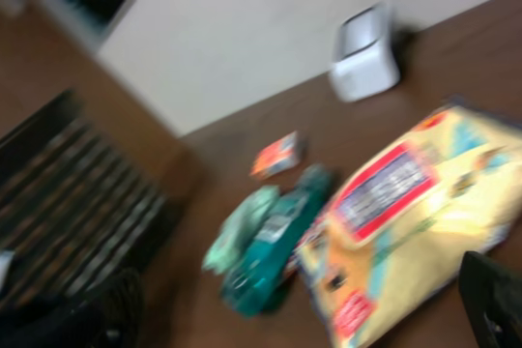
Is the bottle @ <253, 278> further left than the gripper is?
yes
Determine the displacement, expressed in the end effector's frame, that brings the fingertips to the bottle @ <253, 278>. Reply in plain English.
In the end effector's own frame, reaching the bottle @ <253, 278> takes a move of 3.6 cm left, 14.2 cm down and 15.4 cm forward.
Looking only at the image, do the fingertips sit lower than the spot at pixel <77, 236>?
Yes.
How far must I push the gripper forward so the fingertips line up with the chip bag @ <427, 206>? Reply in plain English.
Along the gripper's pointing direction, the chip bag @ <427, 206> lies ahead of the fingertips by 13.4 cm.
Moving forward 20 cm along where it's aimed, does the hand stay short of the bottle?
no
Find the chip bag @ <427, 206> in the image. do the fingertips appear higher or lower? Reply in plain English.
In the image, the fingertips appear lower than the chip bag @ <427, 206>.
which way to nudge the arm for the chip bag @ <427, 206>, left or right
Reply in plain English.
With the gripper as reference, the chip bag @ <427, 206> sits to the right.
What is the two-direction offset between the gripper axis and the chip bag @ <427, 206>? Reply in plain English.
The alignment correction needed for the chip bag @ <427, 206> in gripper coordinates is 10.3 cm right and 5.1 cm down.
